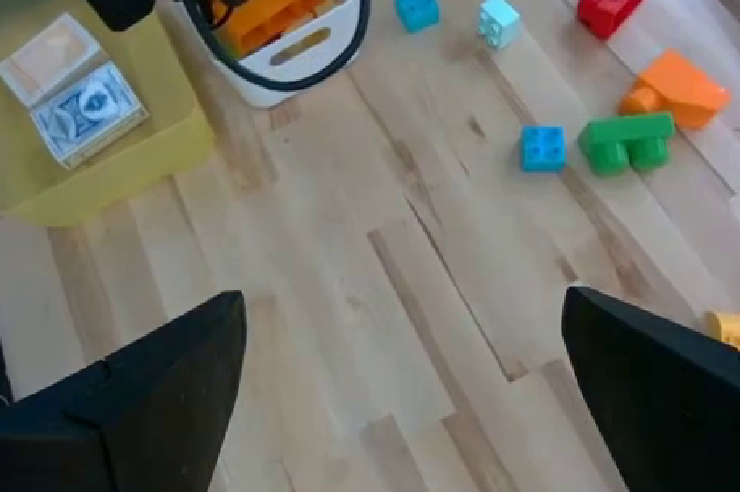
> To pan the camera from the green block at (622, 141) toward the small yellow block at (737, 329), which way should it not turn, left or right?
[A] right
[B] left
B
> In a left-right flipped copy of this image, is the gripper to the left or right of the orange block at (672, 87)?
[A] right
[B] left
A
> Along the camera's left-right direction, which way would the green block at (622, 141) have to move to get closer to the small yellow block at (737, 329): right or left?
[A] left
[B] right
B
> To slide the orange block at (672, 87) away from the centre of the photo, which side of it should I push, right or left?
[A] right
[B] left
B
